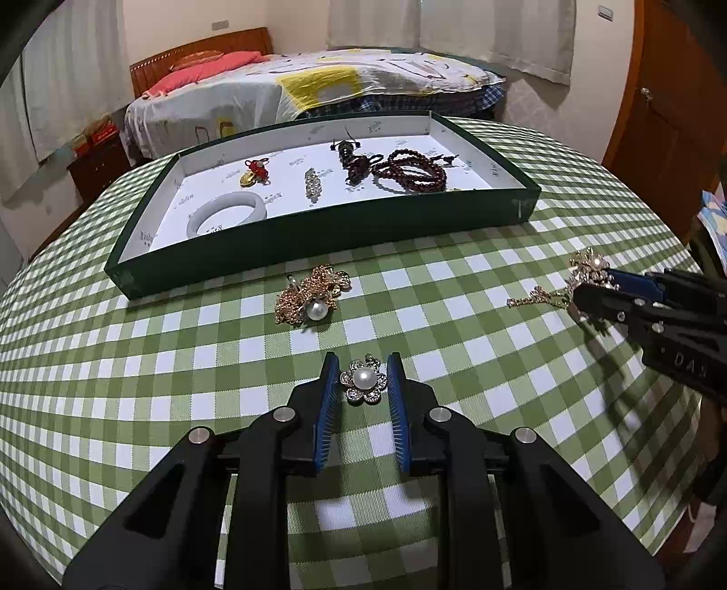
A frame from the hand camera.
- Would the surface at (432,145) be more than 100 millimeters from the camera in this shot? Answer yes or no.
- yes
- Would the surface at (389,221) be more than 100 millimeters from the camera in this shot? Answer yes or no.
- yes
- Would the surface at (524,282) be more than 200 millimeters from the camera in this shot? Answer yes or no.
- no
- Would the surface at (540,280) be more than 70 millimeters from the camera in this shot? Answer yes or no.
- yes
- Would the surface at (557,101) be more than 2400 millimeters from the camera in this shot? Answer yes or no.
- no
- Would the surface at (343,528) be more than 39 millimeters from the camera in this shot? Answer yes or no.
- yes
